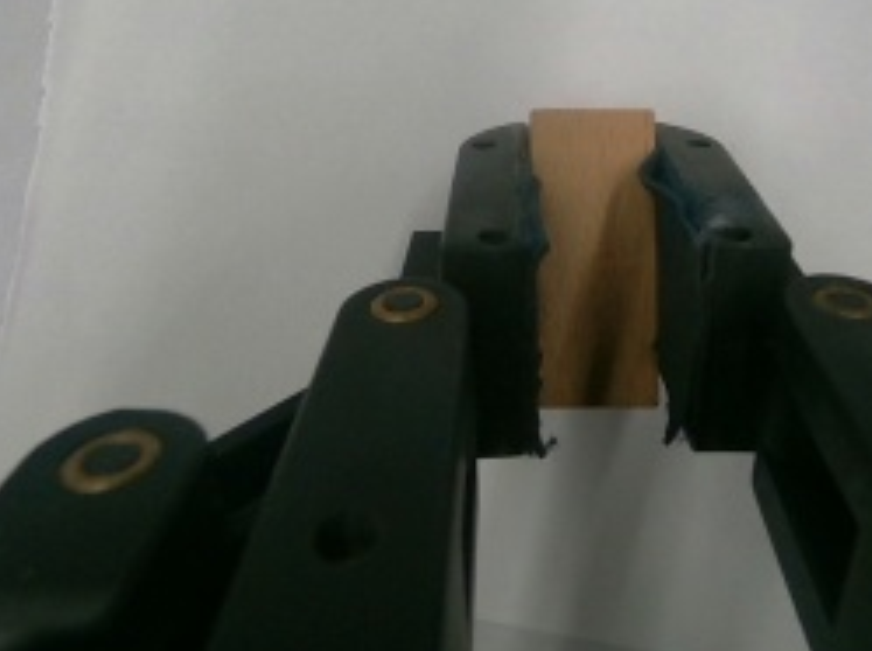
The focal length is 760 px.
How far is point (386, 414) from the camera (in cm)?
6.3
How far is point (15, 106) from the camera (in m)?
0.113
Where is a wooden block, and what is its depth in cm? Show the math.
Location: (600, 250)
Endpoints: (593, 110), (593, 404)
Size in pixels = 404 - 110 = 294 px
Actual size ≈ 4.0 cm
Distance = focal length × actual size / size in pixels = 760 × 4.0 / 294 = 10.3 cm
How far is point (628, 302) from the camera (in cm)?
10.1
